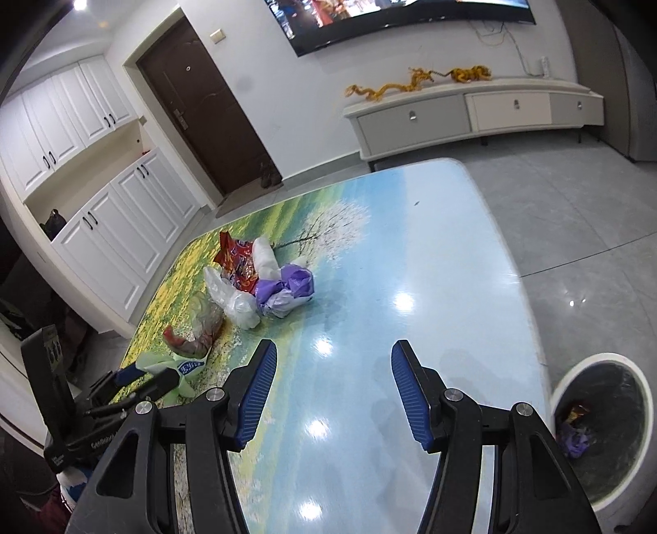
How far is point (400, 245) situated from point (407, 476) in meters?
0.197

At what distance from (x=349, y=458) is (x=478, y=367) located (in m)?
0.101

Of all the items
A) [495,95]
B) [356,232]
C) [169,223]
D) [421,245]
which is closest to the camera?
[421,245]

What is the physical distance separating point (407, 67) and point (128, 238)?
7.356 feet

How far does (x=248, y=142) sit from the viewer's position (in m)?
2.017

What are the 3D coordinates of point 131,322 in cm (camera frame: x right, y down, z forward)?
(-149.2, 30.9, 141.5)

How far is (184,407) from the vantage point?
0.069 m

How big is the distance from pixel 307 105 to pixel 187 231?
162.4 cm

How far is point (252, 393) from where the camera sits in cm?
8.1

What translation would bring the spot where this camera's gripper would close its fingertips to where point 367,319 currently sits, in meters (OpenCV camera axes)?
(0.026, -0.005, 0.071)

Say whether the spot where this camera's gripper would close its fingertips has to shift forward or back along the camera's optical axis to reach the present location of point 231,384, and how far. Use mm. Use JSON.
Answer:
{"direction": "back", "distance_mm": 48}

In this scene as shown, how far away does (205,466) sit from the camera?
44mm

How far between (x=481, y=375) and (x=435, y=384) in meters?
0.079

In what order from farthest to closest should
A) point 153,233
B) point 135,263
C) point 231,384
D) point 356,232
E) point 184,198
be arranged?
point 184,198
point 153,233
point 135,263
point 356,232
point 231,384

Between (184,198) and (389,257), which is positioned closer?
(389,257)

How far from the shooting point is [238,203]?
205.9cm

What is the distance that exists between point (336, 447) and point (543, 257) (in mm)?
839

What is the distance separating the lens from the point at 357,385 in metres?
0.166

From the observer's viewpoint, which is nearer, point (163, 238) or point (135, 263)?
point (135, 263)

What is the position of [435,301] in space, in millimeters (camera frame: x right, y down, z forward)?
(78, 16, 184)

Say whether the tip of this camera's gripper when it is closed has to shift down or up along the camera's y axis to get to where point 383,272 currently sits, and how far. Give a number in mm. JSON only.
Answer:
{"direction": "up", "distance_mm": 44}

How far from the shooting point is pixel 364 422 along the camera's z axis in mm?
146

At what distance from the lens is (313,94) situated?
1215 mm

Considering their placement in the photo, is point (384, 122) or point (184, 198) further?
point (184, 198)

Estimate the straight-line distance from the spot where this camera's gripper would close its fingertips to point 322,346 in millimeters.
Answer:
73

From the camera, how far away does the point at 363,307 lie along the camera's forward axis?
209 millimetres

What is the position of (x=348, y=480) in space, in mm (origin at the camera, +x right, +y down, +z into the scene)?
(9, 125, 122)
